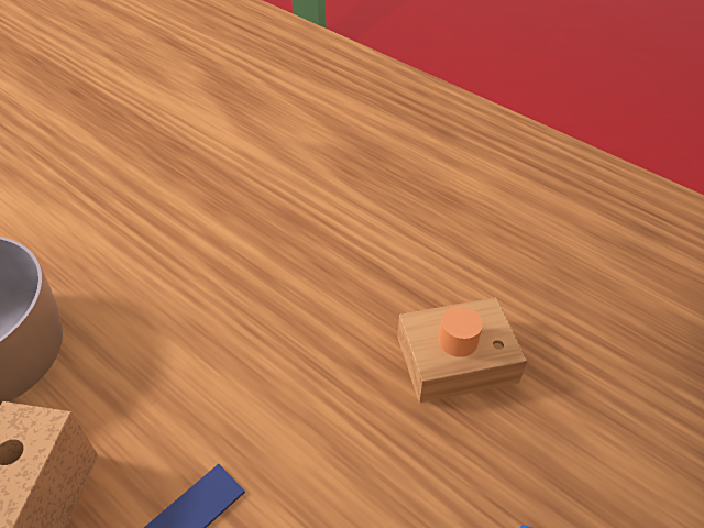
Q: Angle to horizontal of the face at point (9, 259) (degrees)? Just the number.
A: 88
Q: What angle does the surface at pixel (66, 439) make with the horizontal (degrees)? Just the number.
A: 90
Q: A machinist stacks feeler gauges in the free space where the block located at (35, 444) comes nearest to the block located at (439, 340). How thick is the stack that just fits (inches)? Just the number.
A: 9
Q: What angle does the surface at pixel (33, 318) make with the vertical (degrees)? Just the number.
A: 0
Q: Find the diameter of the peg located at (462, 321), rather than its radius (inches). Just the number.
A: 1
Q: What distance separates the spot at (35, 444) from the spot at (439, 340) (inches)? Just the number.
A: 10
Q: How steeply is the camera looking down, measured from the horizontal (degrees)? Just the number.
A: 48
